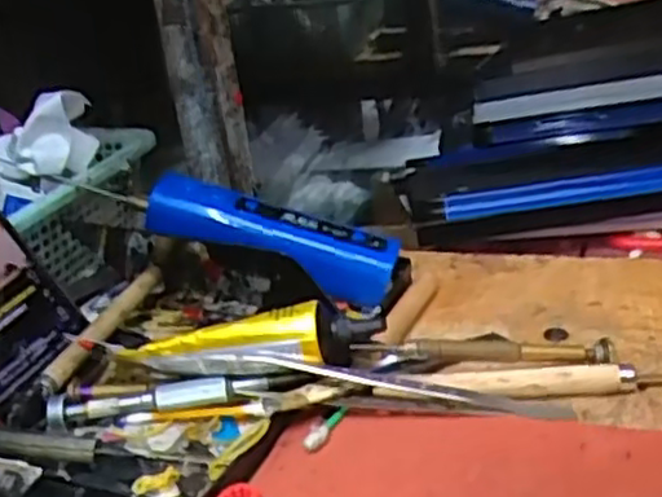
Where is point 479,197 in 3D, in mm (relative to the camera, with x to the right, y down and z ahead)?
(86, -30, 508)

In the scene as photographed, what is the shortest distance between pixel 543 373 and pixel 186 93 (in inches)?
9.20

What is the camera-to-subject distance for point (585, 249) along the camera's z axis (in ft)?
1.823

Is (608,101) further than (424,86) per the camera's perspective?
No

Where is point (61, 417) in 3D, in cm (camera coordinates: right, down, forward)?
(-11.5, 7.2, 36.1)

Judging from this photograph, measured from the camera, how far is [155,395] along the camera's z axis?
362 millimetres

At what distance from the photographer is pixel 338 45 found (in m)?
0.888

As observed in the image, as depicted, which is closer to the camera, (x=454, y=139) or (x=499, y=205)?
(x=499, y=205)

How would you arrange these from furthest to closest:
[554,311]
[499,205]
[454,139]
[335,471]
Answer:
[454,139]
[499,205]
[554,311]
[335,471]

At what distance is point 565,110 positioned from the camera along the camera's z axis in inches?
22.09

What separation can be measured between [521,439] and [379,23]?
2.197 feet

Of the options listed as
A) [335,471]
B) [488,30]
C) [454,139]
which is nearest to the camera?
[335,471]

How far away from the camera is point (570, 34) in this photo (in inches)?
25.51

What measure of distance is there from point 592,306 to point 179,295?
0.705ft

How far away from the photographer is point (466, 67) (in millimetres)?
884

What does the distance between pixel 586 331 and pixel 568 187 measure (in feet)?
0.412

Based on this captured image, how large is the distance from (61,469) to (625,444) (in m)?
0.214

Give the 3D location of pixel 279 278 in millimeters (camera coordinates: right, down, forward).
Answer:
(-26, 15, 438)

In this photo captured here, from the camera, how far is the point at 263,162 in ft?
2.813

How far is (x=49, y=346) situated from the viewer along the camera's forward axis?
1.268 ft

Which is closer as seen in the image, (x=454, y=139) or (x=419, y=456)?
(x=419, y=456)

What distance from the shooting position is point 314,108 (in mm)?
936

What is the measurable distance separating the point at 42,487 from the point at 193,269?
17.3cm
